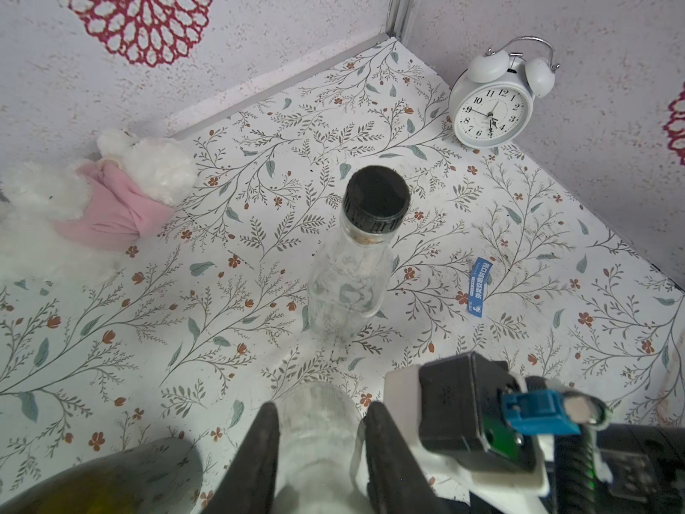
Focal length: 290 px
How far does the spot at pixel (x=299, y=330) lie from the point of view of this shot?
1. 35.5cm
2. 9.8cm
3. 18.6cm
1. 35.5cm
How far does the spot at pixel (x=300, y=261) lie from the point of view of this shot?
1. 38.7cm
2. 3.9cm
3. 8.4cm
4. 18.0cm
1. 38.7cm
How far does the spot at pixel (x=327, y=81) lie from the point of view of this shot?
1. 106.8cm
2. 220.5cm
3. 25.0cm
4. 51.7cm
4. 51.7cm
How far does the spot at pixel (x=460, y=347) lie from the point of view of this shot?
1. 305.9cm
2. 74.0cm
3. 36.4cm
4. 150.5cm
3. 36.4cm
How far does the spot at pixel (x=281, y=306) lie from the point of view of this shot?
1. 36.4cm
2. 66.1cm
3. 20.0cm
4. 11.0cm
1. 36.4cm
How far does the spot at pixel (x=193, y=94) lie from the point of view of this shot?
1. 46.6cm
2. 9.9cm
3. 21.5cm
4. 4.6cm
1. 46.6cm
